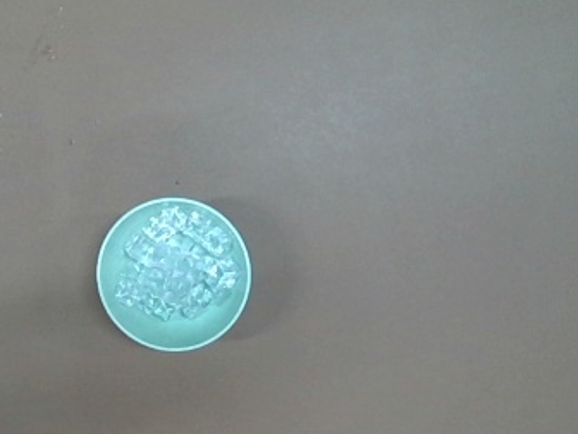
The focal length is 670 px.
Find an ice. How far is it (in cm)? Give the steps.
Pixel: (176, 269)
Edge pixels: (126, 254), (238, 276)
Size in pixels = √((238 − 126)² + (276 − 254)²) = 114 px
True size ≈ 10.3 cm
Distance = focal length × true size ÷ size in pixels = 670 × 10.3 ÷ 114 = 60.5 cm
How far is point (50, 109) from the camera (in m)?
0.610
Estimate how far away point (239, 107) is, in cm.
60.0
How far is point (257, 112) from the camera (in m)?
0.600
